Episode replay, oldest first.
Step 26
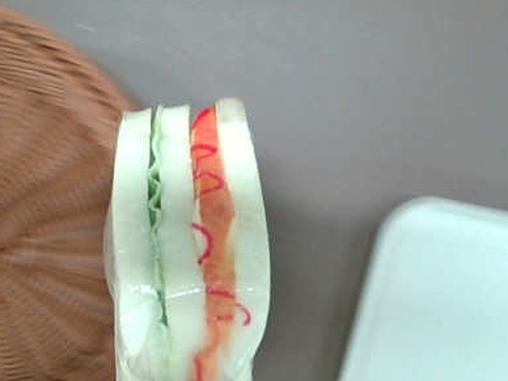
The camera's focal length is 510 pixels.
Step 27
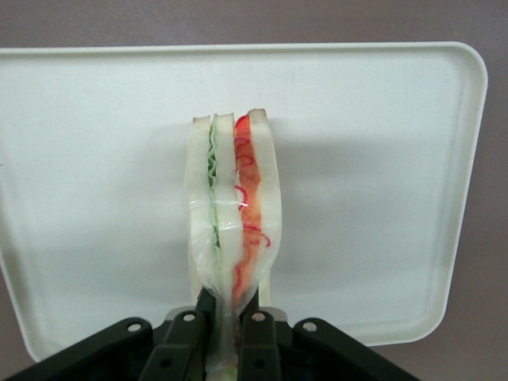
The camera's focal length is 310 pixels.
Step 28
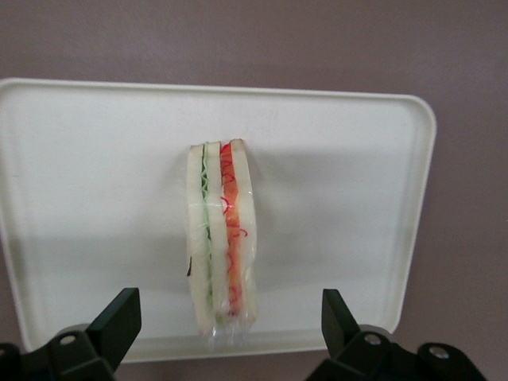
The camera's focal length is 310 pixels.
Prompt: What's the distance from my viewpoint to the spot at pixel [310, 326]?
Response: 34 centimeters.

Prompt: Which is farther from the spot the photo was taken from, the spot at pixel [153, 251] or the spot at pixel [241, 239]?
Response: The spot at pixel [153, 251].

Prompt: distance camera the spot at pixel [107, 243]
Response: 28 centimeters.

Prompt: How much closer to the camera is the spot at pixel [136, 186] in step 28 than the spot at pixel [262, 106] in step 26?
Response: 6 centimeters.

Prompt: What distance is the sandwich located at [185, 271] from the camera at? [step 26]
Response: 14 centimeters.

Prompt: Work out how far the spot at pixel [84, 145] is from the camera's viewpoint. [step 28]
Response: 26 centimeters.

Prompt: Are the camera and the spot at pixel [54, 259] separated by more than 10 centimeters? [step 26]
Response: Yep.

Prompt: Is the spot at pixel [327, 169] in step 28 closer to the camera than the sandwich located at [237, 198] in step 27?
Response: Nope.

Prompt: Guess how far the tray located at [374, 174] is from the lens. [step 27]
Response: 26 centimeters.

